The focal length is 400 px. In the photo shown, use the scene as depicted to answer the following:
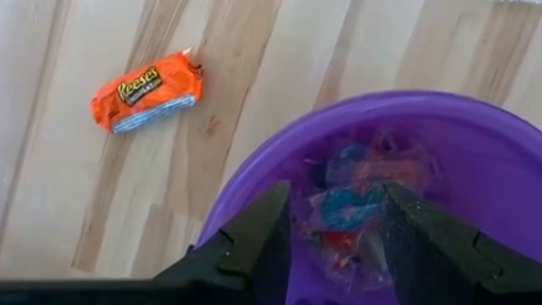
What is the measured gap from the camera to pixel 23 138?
29.5 cm

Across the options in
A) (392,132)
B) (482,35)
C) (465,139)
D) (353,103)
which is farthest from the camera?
(482,35)

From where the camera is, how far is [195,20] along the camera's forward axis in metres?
0.266

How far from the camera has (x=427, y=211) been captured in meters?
0.083

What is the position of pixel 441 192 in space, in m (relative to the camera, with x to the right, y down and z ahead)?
(0.105, 0.024, 0.238)

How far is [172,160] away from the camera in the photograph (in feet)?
0.950

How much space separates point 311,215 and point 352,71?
10.0 centimetres

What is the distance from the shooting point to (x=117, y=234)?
0.306m

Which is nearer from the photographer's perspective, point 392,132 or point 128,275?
point 392,132

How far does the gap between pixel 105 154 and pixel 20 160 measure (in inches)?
2.50

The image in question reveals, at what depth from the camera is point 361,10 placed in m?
0.255

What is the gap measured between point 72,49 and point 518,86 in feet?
1.011

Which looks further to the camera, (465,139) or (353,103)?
(465,139)

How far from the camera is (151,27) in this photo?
0.885 ft

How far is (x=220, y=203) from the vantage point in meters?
0.150

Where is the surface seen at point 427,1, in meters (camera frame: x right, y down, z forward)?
(0.104, -0.100, 0.250)

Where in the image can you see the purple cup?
(518,138)

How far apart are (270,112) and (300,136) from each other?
0.448ft
